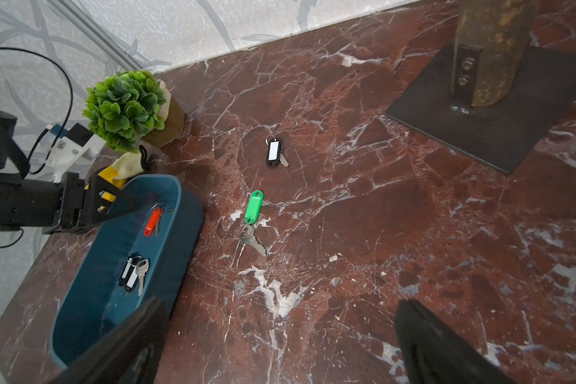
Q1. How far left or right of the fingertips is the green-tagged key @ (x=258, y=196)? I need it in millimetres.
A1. 35 mm to the left.

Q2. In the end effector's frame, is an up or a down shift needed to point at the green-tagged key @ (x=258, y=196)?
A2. Down.

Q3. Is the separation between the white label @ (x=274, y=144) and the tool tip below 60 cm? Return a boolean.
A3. True

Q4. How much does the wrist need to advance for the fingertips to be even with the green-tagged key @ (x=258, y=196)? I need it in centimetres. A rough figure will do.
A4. 24 cm.

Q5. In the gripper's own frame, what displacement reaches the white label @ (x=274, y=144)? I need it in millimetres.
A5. 11 mm to the left / 48 mm down / 296 mm forward.

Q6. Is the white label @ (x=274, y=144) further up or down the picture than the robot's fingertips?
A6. Up.

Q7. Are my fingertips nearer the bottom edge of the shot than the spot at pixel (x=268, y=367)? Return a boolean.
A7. False.

